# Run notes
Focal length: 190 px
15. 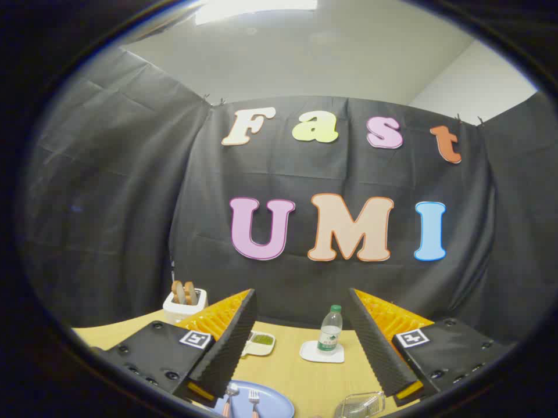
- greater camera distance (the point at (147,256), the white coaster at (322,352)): the point at (147,256)
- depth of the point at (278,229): 33 inches
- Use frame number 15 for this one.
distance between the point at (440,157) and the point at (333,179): 24 inches
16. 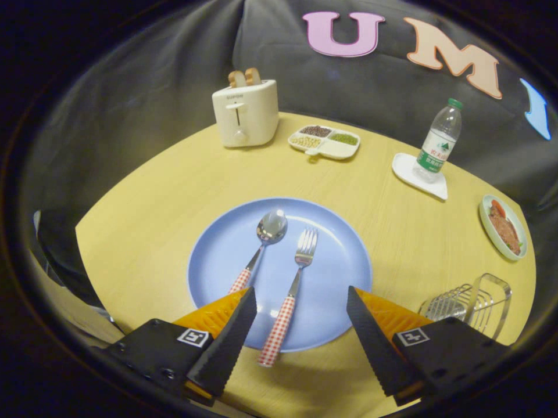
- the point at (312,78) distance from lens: 21 inches
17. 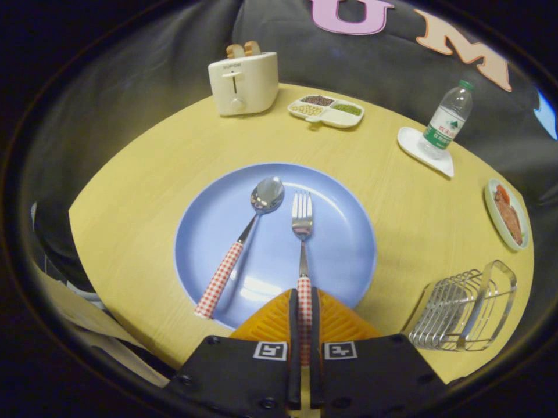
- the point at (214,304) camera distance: 5 inches
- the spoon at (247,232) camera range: 8 inches
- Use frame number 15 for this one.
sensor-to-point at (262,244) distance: 33 inches
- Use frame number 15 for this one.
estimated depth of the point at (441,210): 25 inches
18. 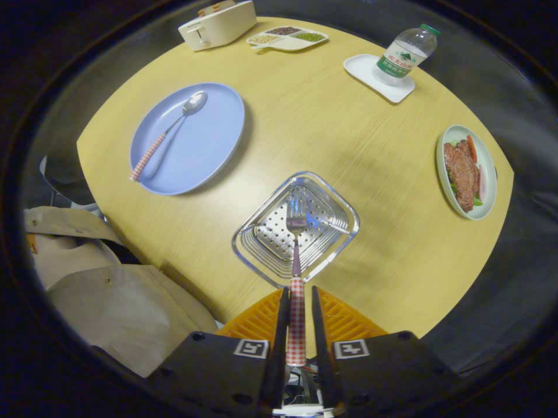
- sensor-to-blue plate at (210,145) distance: 10 inches
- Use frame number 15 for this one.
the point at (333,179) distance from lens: 33 inches
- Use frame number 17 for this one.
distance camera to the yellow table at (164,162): 13 inches
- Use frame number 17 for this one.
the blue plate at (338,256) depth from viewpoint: 7 inches
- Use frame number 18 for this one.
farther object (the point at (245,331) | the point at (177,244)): the point at (177,244)
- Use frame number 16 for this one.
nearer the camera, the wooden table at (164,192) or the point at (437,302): the point at (437,302)
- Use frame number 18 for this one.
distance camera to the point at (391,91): 9 inches
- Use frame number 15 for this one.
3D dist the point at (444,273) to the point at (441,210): 13 inches
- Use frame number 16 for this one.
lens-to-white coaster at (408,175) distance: 13 inches
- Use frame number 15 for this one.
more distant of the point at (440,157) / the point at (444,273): the point at (440,157)
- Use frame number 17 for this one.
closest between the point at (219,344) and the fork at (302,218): the point at (219,344)
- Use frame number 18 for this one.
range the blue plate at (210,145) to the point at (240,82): 6 inches
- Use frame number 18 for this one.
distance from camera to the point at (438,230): 10 inches
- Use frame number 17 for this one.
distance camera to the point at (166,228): 9 inches
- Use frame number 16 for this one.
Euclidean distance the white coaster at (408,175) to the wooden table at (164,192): 21 inches
